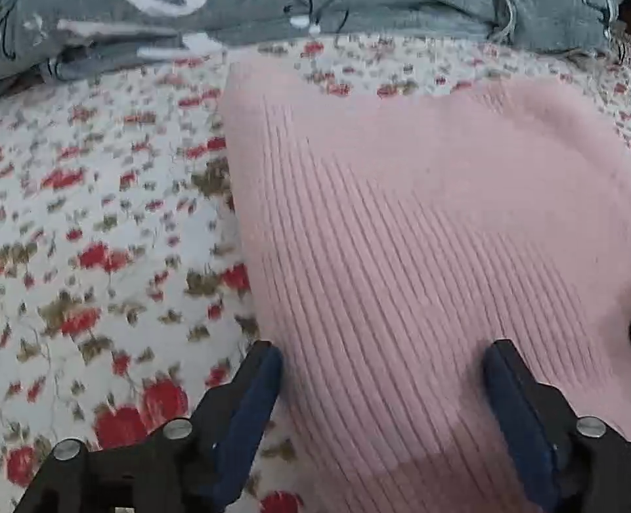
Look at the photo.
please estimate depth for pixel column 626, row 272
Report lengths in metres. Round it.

0.14 meters.

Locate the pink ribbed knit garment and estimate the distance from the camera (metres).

column 427, row 211, 0.14 meters

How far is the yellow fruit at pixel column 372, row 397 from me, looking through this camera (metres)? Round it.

I don't see the yellow fruit anywhere in the frame.

